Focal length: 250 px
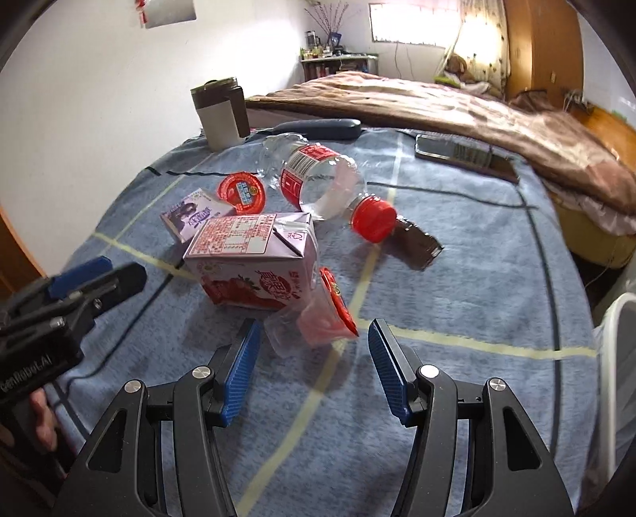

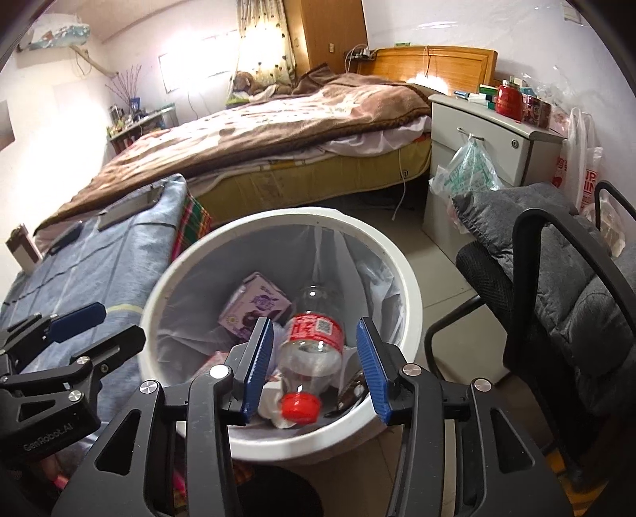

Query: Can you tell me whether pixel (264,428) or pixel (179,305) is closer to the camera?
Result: Pixel (264,428) is the nearer one.
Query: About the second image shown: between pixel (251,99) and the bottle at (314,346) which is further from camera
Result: Pixel (251,99) is deeper.
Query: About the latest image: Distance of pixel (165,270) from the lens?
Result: I'd estimate 27.0 centimetres.
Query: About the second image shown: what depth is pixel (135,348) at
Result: The camera is 11.1 centimetres from pixel (135,348).
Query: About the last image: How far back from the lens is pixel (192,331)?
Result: It's roughly 23.5 centimetres from the lens.
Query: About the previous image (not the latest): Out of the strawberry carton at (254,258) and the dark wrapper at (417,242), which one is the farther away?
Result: Looks like the dark wrapper.
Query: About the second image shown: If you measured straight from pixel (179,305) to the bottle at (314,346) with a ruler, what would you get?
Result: About 14.5 centimetres, straight-line.
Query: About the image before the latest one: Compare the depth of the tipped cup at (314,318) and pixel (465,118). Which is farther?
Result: That's pixel (465,118).
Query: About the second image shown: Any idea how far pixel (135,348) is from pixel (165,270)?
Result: roughly 18.4 centimetres
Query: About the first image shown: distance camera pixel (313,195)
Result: It's roughly 18.1 centimetres from the lens.
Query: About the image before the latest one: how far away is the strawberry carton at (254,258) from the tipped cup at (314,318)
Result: About 4.2 centimetres.
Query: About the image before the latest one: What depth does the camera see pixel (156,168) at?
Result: Its depth is about 35.1 centimetres.
